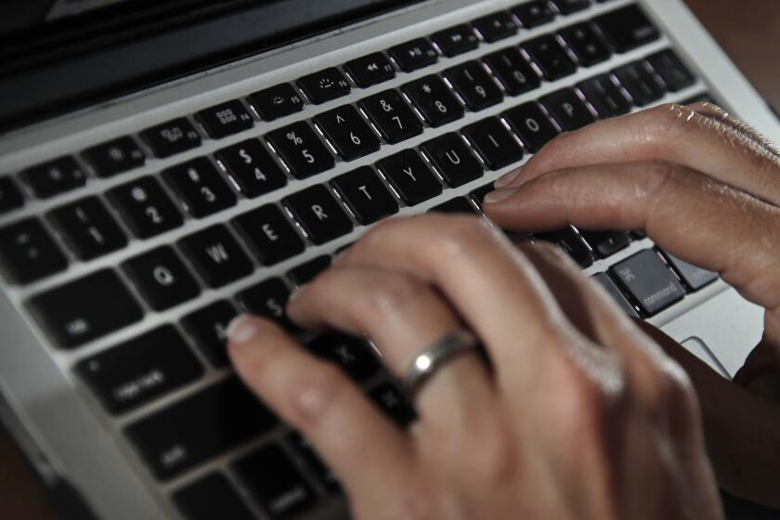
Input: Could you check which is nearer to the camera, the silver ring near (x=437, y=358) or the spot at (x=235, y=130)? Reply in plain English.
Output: Of the two, the silver ring near (x=437, y=358) and the spot at (x=235, y=130), the one nearest the camera is the silver ring near (x=437, y=358).
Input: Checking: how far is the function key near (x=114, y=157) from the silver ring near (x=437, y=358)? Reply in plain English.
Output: The silver ring near (x=437, y=358) lies at a distance from the function key near (x=114, y=157) of about 0.120 metres.
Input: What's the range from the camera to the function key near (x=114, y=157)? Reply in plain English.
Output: From the lens, the function key near (x=114, y=157) is about 0.377 metres away.
